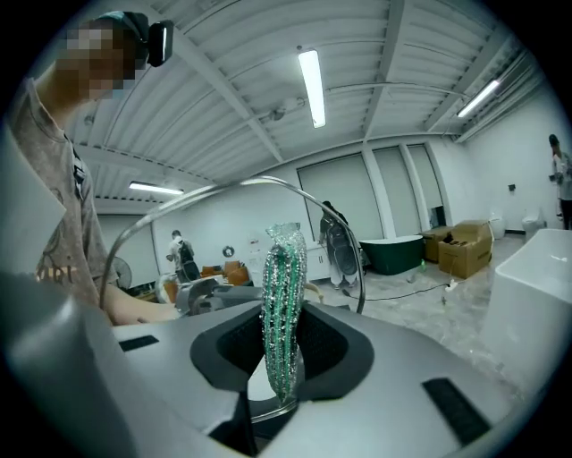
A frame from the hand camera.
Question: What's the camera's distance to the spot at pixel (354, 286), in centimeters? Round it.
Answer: 215 cm

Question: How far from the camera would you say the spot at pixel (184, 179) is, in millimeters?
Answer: 2528 mm

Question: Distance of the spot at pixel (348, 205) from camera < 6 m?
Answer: yes

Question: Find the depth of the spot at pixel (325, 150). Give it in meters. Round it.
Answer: 2.83 m

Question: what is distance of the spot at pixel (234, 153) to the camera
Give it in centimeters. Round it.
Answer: 247 cm

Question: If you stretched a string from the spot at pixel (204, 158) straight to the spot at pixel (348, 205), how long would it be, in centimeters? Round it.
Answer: 330 cm

